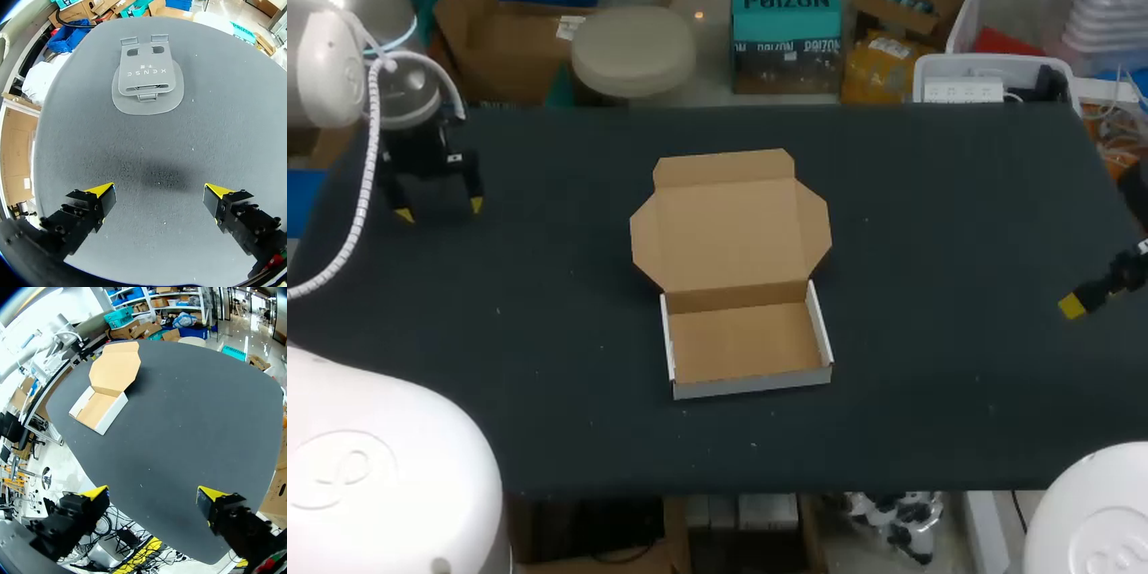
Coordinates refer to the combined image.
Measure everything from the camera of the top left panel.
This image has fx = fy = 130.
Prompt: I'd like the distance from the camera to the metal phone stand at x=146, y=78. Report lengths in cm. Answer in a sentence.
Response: Measured from the camera, the metal phone stand at x=146, y=78 is 11.5 centimetres away.

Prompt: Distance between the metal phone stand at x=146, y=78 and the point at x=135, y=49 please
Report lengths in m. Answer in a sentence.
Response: Measured point to point, the metal phone stand at x=146, y=78 and the point at x=135, y=49 are 0.052 metres apart.

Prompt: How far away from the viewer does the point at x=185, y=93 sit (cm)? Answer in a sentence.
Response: Relative to the camera, the point at x=185, y=93 sits at a depth of 12.7 centimetres.

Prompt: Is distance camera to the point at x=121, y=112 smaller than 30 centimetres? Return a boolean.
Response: true

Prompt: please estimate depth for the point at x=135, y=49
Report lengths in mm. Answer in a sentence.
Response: The point at x=135, y=49 appears at a camera distance of 122 millimetres.

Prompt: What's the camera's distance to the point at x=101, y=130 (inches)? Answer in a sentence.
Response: The camera is separated from the point at x=101, y=130 by 5.3 inches.

